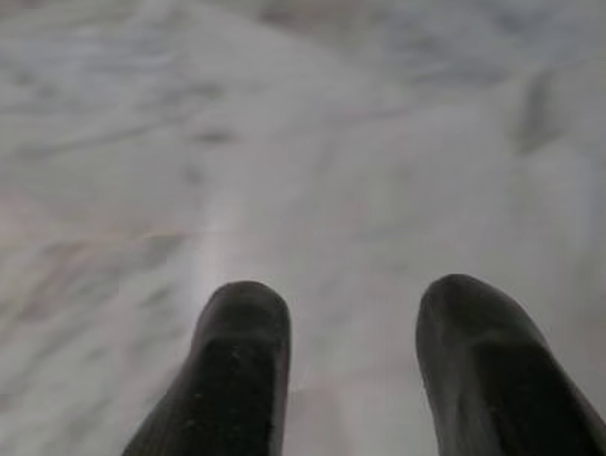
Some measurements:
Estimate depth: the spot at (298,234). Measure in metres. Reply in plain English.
I'd estimate 0.772 metres.
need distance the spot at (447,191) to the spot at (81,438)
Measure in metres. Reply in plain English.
About 0.521 metres apart.
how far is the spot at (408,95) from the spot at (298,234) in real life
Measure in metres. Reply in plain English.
They're about 0.233 metres apart.
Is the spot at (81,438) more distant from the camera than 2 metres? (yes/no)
No
